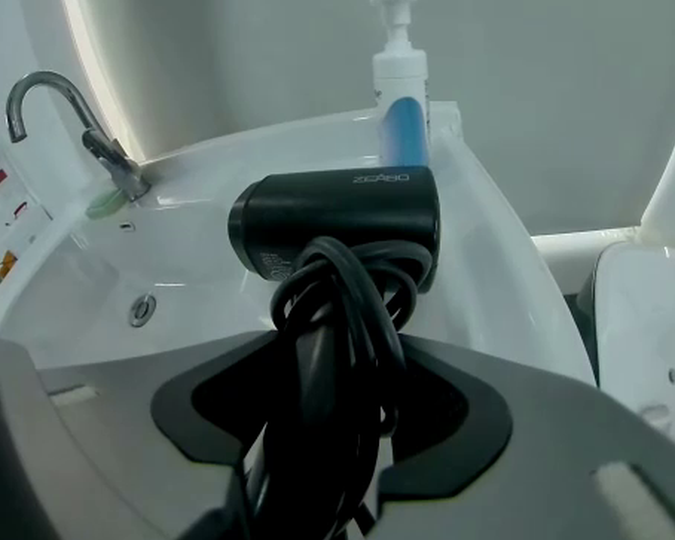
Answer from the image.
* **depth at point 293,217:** 0.115 m
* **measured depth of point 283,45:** 0.254 m
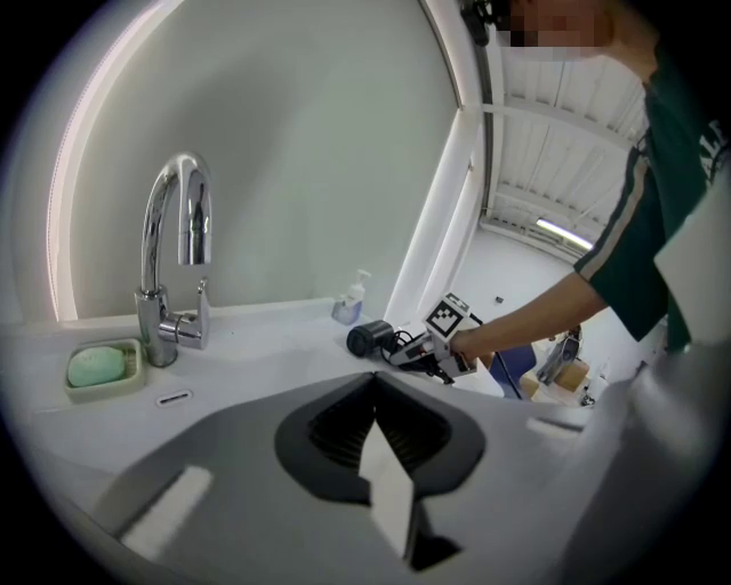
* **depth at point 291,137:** 0.340 m
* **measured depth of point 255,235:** 0.389 m
